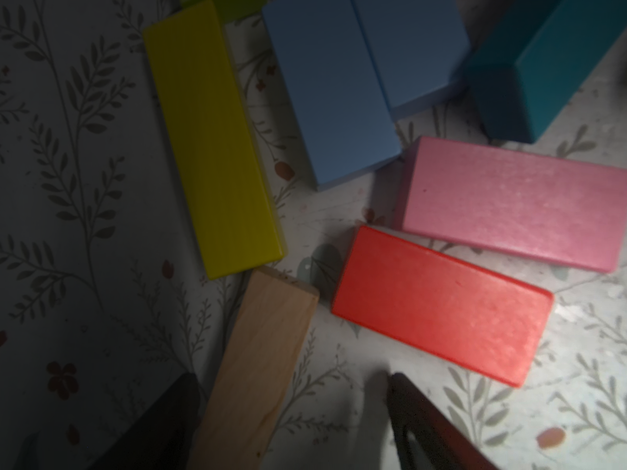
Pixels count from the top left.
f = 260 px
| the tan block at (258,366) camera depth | 0.088m |
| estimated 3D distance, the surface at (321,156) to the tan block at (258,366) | 0.069m |
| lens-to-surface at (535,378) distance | 0.099m |
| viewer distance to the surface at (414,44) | 0.086m |
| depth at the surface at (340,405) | 0.102m |
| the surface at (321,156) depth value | 0.088m |
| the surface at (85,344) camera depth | 0.108m |
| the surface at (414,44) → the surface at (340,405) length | 0.121m |
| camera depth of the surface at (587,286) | 0.098m |
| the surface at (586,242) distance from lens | 0.084m |
